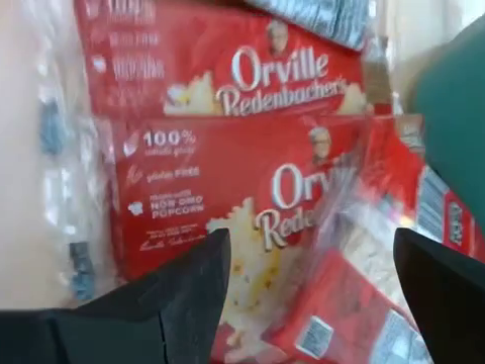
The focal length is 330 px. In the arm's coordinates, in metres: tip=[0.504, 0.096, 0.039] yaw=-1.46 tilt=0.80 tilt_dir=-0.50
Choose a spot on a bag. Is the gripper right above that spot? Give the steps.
Bag: pixel (238, 203)
Going straight down, the gripper lands at: (289, 243)
Offset right in the image ≈ -0.022 m
Offset up in the image ≈ 0.013 m
Image right, in the arm's axes = (cos(yaw), sin(yaw)) = (cos(-1.46), sin(-1.46)) = (0.111, -0.994)
Image up, in the arm's axes = (-sin(yaw), cos(yaw)) = (0.994, 0.111)
Move = offset right × image right + offset up × image up = -0.022 × (0.111, -0.994) + 0.013 × (0.994, 0.111) = (0.010, 0.023) m
Goal = tip + move = (0.504, 0.096) + (0.010, 0.023) = (0.514, 0.119) m
Distance to move = √(0.010² + 0.023²) = 0.025 m
Lined up (within 0.02 m)? 0.025 ≥ 0.02, so no
